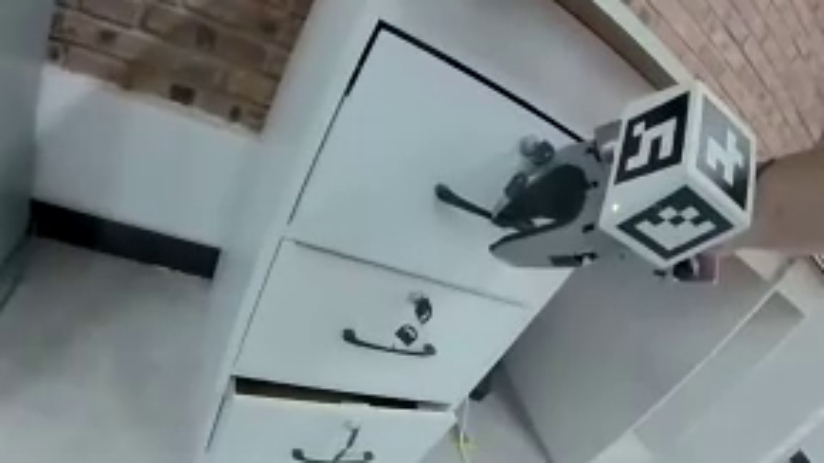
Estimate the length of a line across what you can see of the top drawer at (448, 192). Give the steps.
True span ≈ 17.8 cm
Edges: (414, 270), (494, 88)
Apparent span = √((494 − 414)² + (270 − 88)²) = 199 px
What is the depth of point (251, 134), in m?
0.789
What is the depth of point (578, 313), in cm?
107.4
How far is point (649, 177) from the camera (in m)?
0.219
